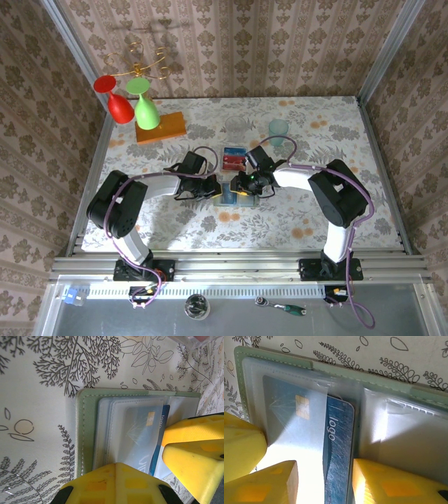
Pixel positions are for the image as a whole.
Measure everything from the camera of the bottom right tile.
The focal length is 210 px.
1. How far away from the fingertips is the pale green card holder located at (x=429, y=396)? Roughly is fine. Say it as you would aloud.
Fifty-four millimetres
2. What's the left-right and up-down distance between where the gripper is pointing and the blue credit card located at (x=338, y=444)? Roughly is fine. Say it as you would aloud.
Right by six millimetres, up by nine millimetres
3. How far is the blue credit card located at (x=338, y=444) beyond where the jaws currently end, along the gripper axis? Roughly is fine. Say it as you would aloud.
Six millimetres
